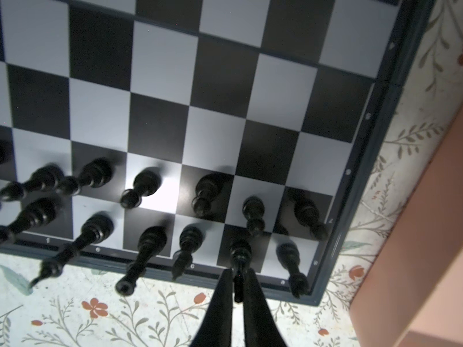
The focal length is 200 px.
- Along the approach direction, how far is the board seen at (240, 90) past the fingertips? A rough figure will do.
- Something like 4 centimeters.
- how much do i slide the jaws over and up or down so they're lined up on the black chessmen seen at (153, 239)
A rough figure will do.
- Adjust 4 centimeters left and 1 centimeter up.
- Vertical misalignment, gripper frame, to the board seen at (240, 90): how much and which way? A rough figure will do.
- I'd say 8 centimeters up.
- Camera-to-black chessmen seen at (153, 239) range? A rough figure will do.
- Its depth is about 10 centimeters.
